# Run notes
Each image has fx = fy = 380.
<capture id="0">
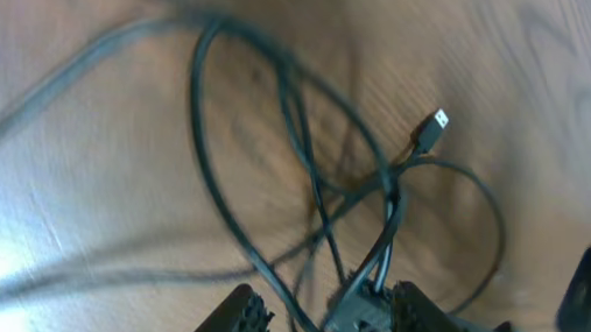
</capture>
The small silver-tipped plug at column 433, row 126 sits 286 mm from the camera.
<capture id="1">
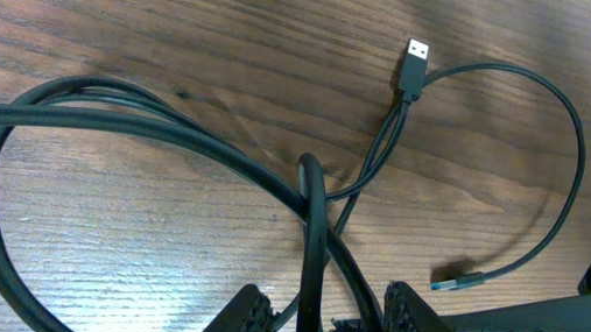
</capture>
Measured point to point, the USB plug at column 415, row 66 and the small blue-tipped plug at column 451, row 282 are 138 mm apart.
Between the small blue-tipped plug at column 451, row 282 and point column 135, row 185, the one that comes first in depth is point column 135, row 185.
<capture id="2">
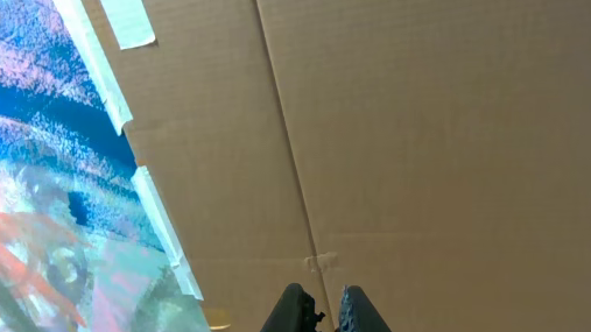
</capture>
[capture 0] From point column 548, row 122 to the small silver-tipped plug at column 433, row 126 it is 168 mm.
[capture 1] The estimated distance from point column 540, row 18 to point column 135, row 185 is 290 mm.
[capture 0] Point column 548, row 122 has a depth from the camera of 362 mm.
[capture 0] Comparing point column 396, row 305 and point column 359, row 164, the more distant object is point column 359, row 164.
